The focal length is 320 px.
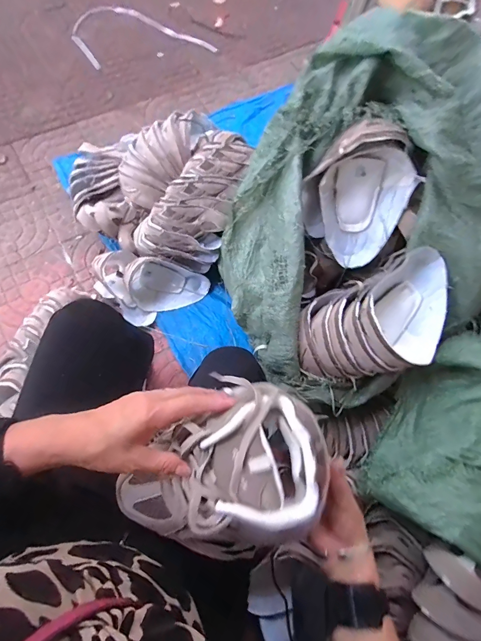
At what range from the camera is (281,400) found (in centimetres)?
31.9

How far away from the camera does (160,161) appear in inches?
35.43

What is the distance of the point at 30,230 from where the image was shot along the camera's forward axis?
109.5 centimetres

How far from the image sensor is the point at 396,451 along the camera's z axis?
0.68 meters

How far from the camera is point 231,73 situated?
1.41m

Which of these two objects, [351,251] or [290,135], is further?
[351,251]

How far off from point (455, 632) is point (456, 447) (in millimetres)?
268

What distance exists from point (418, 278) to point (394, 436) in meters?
0.35

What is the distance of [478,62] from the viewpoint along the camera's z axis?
562 millimetres

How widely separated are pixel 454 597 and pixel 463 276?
54.9 centimetres

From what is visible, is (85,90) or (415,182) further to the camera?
(85,90)

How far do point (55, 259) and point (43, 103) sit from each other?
70.7 centimetres

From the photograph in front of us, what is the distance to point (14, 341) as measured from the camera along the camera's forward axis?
791 mm

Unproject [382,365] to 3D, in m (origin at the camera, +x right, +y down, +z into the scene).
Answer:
(0.265, 0.084, 0.601)

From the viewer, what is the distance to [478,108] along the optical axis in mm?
584

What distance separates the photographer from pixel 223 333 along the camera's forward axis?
985 mm

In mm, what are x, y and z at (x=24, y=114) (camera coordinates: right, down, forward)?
(-836, -797, 1246)

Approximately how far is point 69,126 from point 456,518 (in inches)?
65.26

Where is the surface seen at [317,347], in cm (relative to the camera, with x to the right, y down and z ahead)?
(15.4, 5.4, 64.4)

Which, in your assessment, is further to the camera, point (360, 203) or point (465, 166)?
point (360, 203)

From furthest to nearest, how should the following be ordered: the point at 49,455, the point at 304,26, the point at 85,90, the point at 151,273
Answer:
the point at 304,26 → the point at 85,90 → the point at 151,273 → the point at 49,455

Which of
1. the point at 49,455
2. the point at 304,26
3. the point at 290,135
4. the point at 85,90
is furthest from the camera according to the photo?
the point at 304,26

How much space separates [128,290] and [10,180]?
0.67 m
